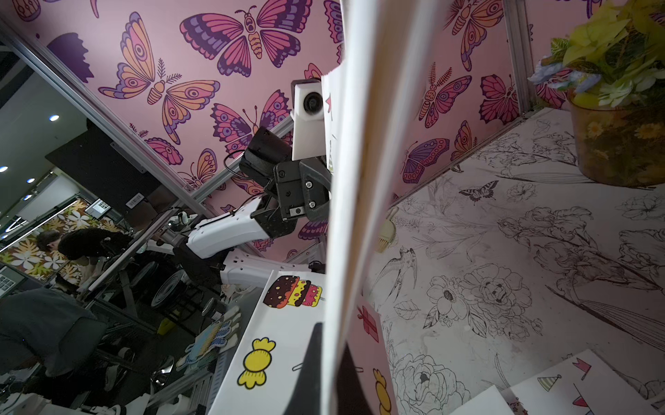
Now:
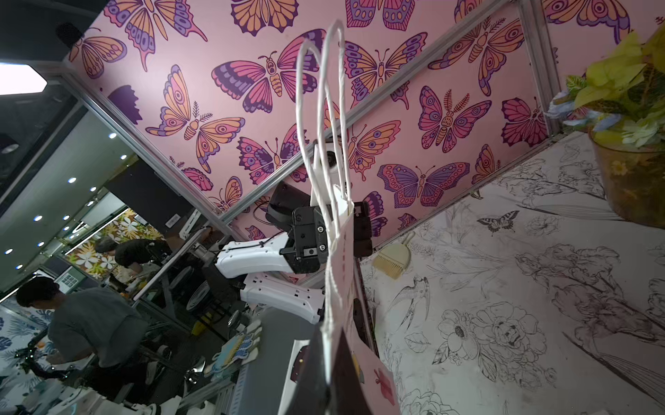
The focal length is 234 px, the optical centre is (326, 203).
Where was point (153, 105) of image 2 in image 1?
[108, 60]
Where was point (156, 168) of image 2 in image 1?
[114, 136]
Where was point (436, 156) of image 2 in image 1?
[418, 131]
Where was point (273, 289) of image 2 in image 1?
[256, 268]
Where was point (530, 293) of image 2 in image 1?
[513, 254]
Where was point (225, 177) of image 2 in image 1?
[197, 149]
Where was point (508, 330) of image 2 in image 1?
[495, 288]
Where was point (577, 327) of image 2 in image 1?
[558, 279]
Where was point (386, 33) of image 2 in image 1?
out of view
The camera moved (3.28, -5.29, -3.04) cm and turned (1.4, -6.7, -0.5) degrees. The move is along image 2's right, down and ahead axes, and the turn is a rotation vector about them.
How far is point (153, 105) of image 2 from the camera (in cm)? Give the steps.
Same point in image 1: (108, 60)
Lens distortion: small, but non-square pixels can throw off triangulation
Depth: about 65.1 cm
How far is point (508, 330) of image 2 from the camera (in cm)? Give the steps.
Same point in image 1: (495, 288)
Lens distortion: small, but non-square pixels can throw off triangulation
Depth: about 43.2 cm
